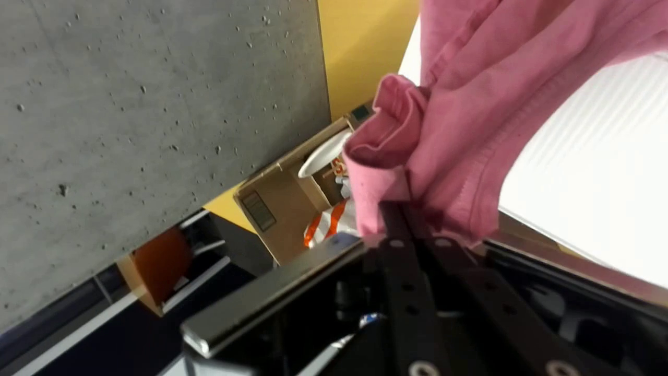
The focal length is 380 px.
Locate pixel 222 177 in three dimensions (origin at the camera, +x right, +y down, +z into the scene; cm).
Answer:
(-21.2, -2.3, 71.7)

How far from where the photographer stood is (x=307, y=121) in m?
0.85

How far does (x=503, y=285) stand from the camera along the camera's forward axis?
0.321 feet

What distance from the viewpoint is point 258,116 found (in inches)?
29.03

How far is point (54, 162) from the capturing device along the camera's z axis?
49.3 centimetres

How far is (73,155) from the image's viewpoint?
19.97 inches

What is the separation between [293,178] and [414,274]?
2.571 ft

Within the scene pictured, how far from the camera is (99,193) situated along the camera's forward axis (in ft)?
1.80

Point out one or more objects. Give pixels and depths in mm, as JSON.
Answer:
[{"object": "open cardboard box", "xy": [277, 220], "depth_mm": 826}]

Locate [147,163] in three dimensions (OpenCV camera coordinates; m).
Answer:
(-0.290, -0.041, 0.592)

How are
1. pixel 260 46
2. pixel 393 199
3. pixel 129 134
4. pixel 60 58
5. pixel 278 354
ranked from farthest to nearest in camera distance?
1. pixel 260 46
2. pixel 129 134
3. pixel 60 58
4. pixel 393 199
5. pixel 278 354

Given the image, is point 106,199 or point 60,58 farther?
point 106,199

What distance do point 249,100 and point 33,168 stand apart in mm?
344

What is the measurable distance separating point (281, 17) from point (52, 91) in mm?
390

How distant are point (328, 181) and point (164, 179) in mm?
397

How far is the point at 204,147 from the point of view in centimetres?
66.4

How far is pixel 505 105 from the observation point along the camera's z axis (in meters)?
0.15

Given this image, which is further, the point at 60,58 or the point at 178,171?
the point at 178,171
